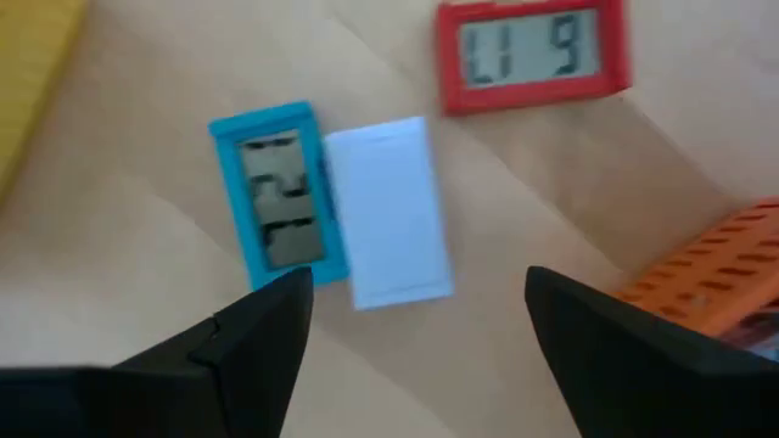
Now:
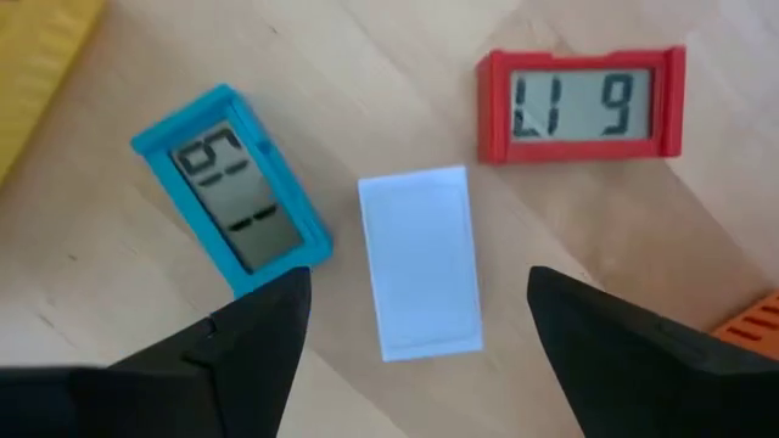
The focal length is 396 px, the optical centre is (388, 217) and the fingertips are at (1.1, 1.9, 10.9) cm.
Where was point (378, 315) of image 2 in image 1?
[352, 265]
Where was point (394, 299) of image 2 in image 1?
[367, 249]
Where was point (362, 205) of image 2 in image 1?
[331, 158]
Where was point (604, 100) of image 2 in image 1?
[553, 42]
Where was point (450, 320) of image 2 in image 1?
[420, 268]
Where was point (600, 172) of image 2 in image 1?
[559, 112]
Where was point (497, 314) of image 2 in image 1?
[471, 264]
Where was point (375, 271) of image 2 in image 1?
[347, 222]
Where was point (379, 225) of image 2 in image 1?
[348, 177]
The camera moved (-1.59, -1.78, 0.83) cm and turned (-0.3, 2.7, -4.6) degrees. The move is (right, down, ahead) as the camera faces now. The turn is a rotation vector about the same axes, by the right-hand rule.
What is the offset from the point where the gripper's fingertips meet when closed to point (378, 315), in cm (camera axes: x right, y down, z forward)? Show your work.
Same point in image 1: (352, 265)
Lens distortion: small
Corrected for the turn = (352, 265) rotated by (0.3, -2.7, 4.6) degrees = (329, 259)
Parallax in y = 259 − 315 = -56 px
Pixels from centre = 259 − 217 = 42 px
Depth = (focal length × move down − pixels from centre × move ahead) ÷ parallax = (396 × (-1.78) − 42 × 0.83) ÷ (-56) = (-704.88 − 34.86) ÷ (-56) = -739.74 ÷ (-56) = 13.2 cm
Right of the camera = (x − centre x) × depth ÷ focal length = (378 − 388) × 13.2 ÷ 396 = -0.3 cm
Down from the camera = (y − centre y) × depth ÷ focal length = (315 − 217) × 13.2 ÷ 396 = 3.3 cm
Offset = (right, down, depth) − fingertips = (-0.3, 3.3, 13.2) − (1.1, 1.9, 10.9) = (-1.4, 1.4, 2.3) cm
Between the fingers? no
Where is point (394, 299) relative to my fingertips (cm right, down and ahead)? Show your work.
Same point in image 1: (367, 249)
Lens distortion: small
Corrected for the turn = (367, 249) rotated by (0.3, -2.7, 4.6) degrees = (346, 244)
Parallax in y = 244 − 299 = -55 px
Pixels from centre = 244 − 217 = 27 px
Depth = (focal length × move down − pixels from centre × move ahead) ÷ parallax = (396 × (-1.78) − 27 × 0.83) ÷ (-55) = (-704.88 − 22.41) ÷ (-55) = -727.29 ÷ (-55) = 13.2 cm
Right of the camera = (x − centre x) × depth ÷ focal length = (394 − 388) × 13.2 ÷ 396 = 0.2 cm
Down from the camera = (y − centre y) × depth ÷ focal length = (299 − 217) × 13.2 ÷ 396 = 2.7 cm
Offset = (right, down, depth) − fingertips = (0.2, 2.7, 13.2) − (1.1, 1.9, 10.9) = (-0.9, 0.8, 2.3) cm
Between the fingers? no
